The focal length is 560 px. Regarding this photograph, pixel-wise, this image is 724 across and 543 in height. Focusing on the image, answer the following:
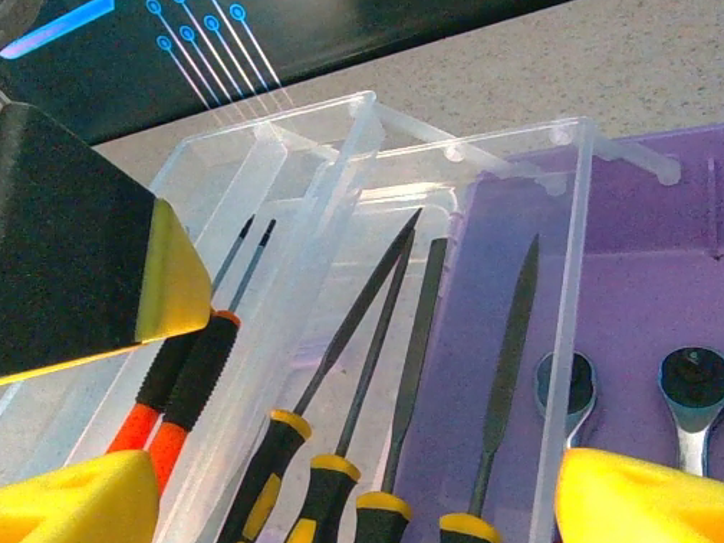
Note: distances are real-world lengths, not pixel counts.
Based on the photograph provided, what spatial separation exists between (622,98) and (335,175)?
24.5 centimetres

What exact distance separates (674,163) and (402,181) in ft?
0.39

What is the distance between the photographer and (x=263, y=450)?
0.19m

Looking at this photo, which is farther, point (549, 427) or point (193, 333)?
point (193, 333)

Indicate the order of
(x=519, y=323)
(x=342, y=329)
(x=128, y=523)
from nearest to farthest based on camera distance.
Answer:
(x=128, y=523) < (x=519, y=323) < (x=342, y=329)

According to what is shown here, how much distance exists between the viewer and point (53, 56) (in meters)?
0.69

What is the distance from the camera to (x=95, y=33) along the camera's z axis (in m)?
0.65

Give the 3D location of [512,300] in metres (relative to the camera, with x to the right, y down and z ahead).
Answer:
(0.056, 0.011, 0.211)

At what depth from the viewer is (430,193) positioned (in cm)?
27.1

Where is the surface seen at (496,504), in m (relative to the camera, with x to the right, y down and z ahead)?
(0.039, 0.068, 0.163)

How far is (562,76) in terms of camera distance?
0.41m

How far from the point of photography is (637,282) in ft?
0.92

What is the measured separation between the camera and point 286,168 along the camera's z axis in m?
0.27

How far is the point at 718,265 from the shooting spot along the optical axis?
0.27 meters

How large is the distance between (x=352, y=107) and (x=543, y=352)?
13.5 cm

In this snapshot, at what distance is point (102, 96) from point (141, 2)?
0.554 ft

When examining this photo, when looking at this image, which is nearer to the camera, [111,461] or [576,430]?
[111,461]

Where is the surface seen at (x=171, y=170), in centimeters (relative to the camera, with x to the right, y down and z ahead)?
(-9.7, -5.2, 28.4)

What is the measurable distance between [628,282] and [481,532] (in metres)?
0.17

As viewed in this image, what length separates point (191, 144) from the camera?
11.64 inches

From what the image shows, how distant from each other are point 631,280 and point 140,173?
1.798 ft

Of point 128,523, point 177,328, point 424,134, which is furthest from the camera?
point 424,134

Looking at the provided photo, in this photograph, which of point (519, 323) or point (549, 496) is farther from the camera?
point (519, 323)
